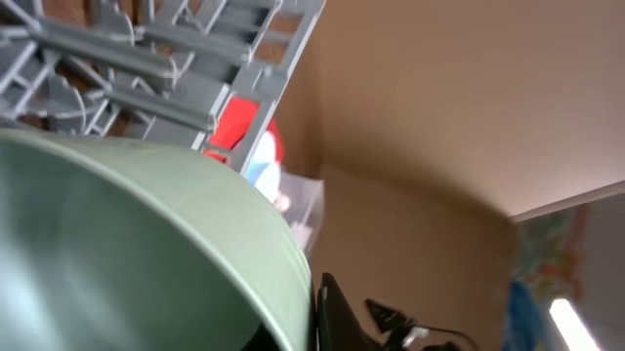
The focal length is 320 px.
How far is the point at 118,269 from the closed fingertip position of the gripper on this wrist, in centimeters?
6.9

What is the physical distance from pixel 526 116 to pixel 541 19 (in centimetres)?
23.7

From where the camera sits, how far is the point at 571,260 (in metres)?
2.273

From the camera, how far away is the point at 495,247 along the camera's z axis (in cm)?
110.0

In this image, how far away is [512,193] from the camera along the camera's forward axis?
0.929 m

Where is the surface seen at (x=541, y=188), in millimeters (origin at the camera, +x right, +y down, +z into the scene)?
(614, 33, 846)

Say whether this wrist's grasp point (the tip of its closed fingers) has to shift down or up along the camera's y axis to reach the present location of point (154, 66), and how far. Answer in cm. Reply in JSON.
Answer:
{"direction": "up", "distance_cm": 8.2}

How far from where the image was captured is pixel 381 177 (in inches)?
46.21

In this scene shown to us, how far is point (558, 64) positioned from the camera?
1.667 ft

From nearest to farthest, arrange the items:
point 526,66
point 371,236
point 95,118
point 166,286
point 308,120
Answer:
point 166,286, point 95,118, point 526,66, point 308,120, point 371,236

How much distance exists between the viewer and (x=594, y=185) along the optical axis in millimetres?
755

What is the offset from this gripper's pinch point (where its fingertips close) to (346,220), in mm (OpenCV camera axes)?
(124, 133, 1097)

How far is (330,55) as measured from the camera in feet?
2.252

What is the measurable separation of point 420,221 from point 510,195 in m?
0.314

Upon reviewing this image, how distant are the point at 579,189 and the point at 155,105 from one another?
97.5 centimetres

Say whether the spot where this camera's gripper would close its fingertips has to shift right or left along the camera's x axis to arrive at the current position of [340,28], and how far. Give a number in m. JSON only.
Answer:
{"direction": "right", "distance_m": 0.053}

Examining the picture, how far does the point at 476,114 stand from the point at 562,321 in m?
1.809

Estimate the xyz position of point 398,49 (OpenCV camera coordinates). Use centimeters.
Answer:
(16.2, -24.2, 59.9)

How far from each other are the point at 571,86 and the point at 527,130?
14.6 cm

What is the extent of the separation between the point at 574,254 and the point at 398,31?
101.84 inches

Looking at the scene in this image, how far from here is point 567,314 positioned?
1812 mm

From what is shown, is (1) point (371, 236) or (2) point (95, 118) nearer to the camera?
(2) point (95, 118)

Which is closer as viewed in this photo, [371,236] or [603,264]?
[371,236]

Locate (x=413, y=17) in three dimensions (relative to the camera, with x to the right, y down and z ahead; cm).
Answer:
(16.6, -26.5, 52.2)

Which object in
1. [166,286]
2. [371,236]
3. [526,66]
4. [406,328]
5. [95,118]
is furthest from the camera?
[371,236]

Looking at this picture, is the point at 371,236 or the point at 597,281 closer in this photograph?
the point at 371,236

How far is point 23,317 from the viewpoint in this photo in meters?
0.102
